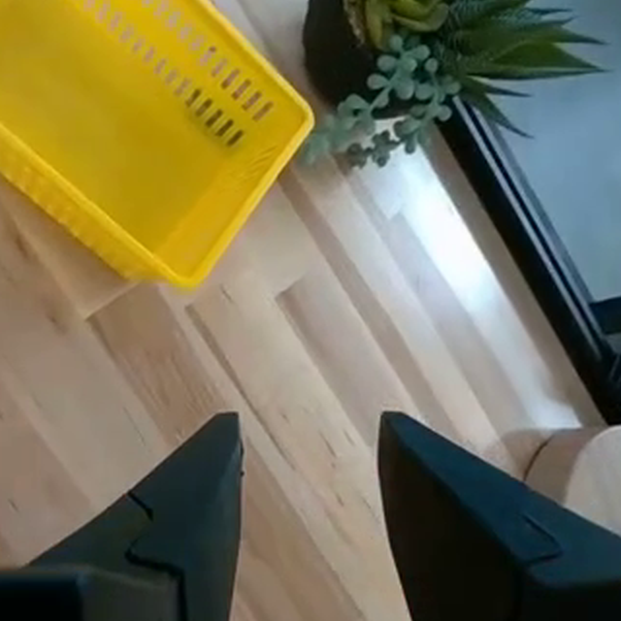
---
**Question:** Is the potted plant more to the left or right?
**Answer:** Right

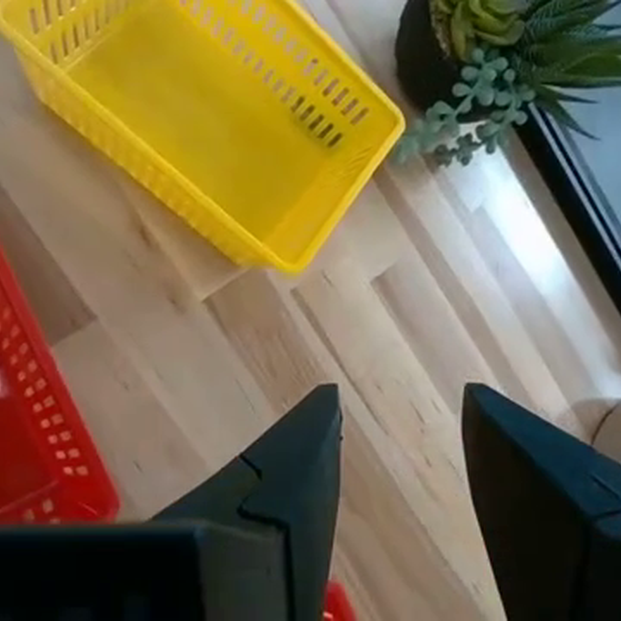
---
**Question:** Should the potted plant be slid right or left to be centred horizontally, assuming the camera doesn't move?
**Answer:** Left

